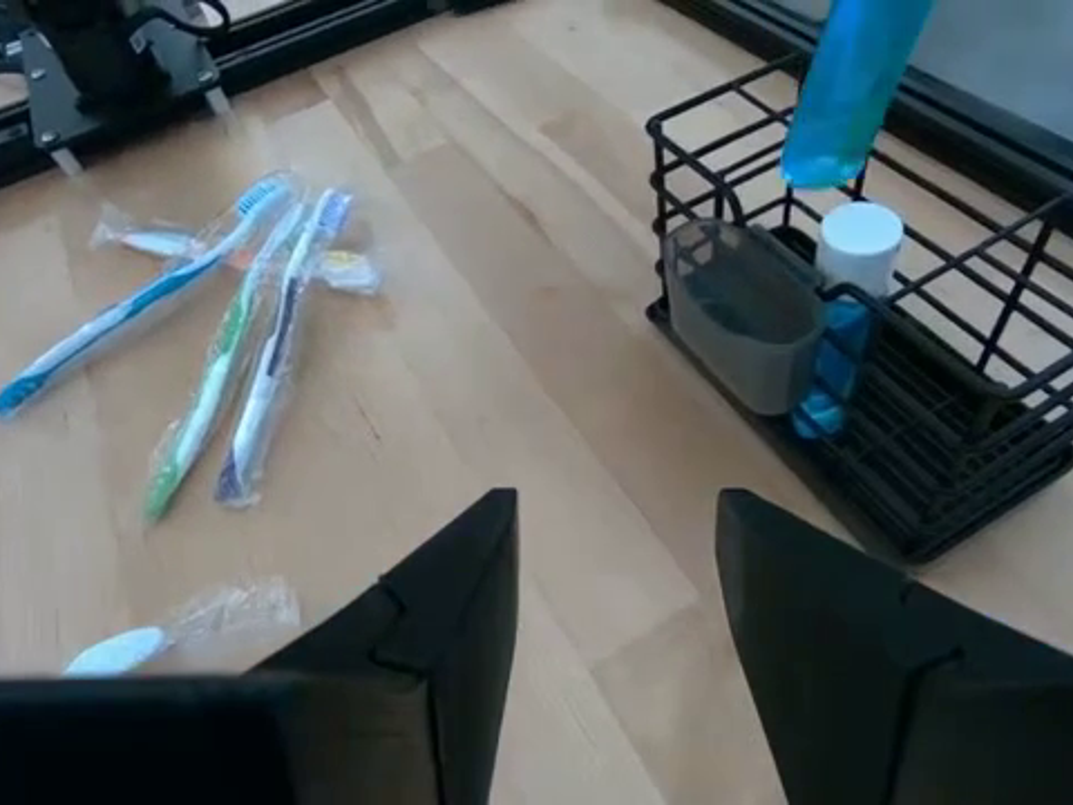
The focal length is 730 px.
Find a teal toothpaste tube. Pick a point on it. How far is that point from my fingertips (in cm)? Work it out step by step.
Where the fingertips would meet: at (628, 519), depth ≈ 10.9 cm
Teal toothpaste tube: at (857, 88), depth ≈ 18.6 cm
Ahead = object depth - fingertip depth = 18.6 - 10.9 = 7.7 cm
Right of the fingertips ≈ 6.7 cm
Down from the fingertips ≈ -9.8 cm
Distance = sqrt(ahead^2 + right^2 + down^2) = sqrt(7.7^2 + 6.7^2 + (-9.8)^2) = 14.1 cm
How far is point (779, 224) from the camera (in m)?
0.358
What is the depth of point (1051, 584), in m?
0.236
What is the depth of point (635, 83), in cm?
45.7
